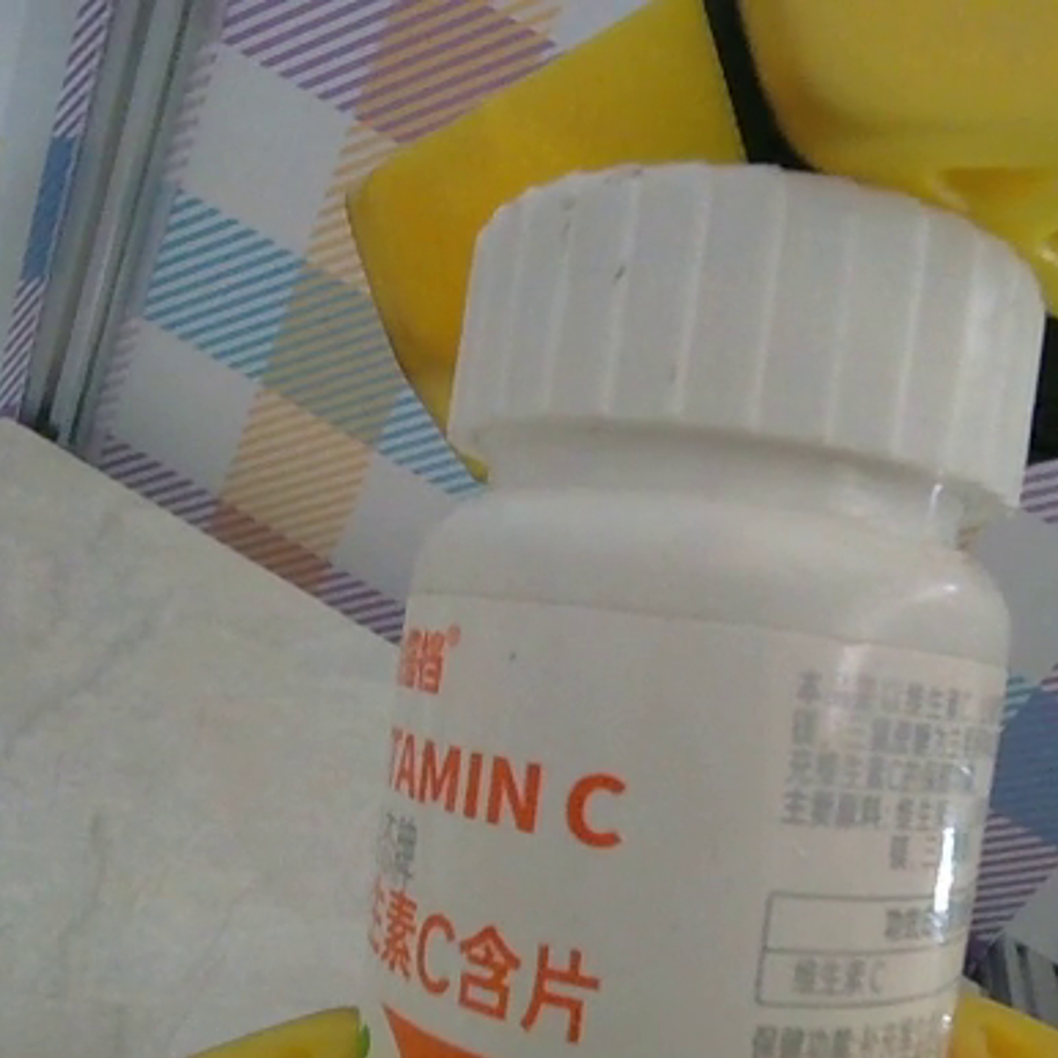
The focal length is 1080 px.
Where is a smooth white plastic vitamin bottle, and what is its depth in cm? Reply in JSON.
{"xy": [705, 656], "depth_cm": 6.3}
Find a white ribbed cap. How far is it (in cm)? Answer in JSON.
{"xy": [766, 302], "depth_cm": 6.3}
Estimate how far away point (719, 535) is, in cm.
6.3
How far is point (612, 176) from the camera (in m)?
0.07
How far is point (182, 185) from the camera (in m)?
0.66
